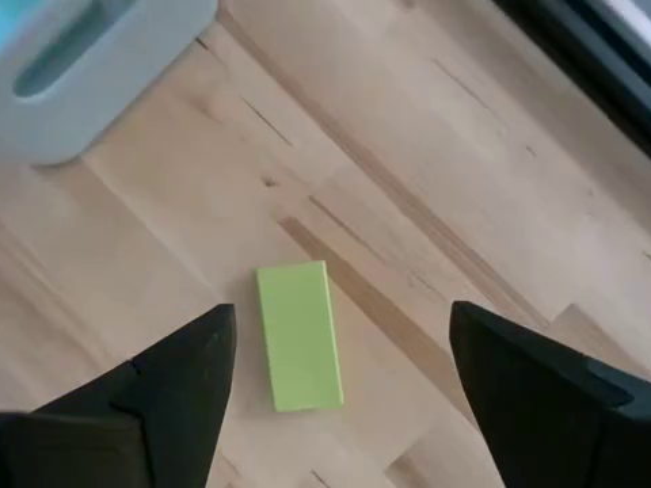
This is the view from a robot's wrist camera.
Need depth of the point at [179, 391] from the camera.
69 mm from the camera.

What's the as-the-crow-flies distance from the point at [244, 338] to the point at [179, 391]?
~130 mm

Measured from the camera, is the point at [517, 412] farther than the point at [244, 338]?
no

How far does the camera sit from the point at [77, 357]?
The camera is 194 mm from the point at [77, 357].

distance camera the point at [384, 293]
Approximately 200 mm.

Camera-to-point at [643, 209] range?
Around 204 mm.

